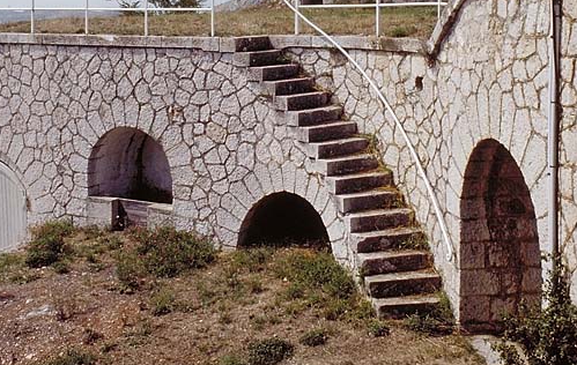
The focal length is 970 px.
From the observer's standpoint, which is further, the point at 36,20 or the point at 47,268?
the point at 36,20

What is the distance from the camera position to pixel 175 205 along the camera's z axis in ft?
45.0

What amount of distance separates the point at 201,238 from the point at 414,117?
3943mm

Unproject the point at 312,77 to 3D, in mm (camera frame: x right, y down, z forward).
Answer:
(320, -1375, 12802)

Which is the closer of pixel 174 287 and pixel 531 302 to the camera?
pixel 531 302

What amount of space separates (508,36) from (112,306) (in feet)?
18.1

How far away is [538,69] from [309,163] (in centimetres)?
500

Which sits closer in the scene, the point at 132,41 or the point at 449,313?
the point at 449,313

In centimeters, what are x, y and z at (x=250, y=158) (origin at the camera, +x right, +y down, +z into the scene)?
(-50, -31, 1272)

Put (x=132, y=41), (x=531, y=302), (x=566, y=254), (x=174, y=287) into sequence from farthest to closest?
1. (x=132, y=41)
2. (x=174, y=287)
3. (x=531, y=302)
4. (x=566, y=254)

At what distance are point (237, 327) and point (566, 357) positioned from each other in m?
4.21

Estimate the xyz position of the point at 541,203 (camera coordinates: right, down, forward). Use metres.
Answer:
(1.85, 0.16, 7.08)

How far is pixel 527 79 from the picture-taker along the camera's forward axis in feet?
24.0

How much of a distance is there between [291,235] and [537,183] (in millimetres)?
6191

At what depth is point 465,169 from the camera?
29.4 ft

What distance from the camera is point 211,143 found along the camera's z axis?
43.4ft

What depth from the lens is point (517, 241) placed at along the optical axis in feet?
30.7

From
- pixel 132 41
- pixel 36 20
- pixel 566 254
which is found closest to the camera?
pixel 566 254

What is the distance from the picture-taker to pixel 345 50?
12046 mm

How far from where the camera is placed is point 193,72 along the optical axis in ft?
44.3

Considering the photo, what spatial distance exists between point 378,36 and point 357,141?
4.19 feet

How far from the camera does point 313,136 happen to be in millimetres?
11802

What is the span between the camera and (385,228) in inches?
426
